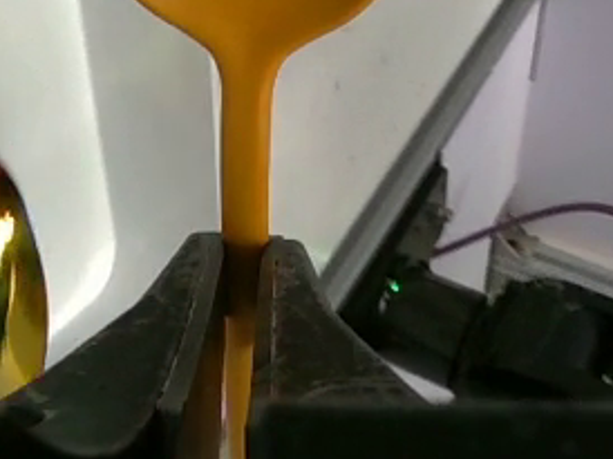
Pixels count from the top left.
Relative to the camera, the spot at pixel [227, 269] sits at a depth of thirteen centimetres.
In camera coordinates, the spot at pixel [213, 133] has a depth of twenty-three centimetres.
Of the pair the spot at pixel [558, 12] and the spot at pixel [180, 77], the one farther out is the spot at pixel [558, 12].
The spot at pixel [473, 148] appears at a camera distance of sixty-five centimetres.
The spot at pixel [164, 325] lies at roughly ten centimetres from the camera.
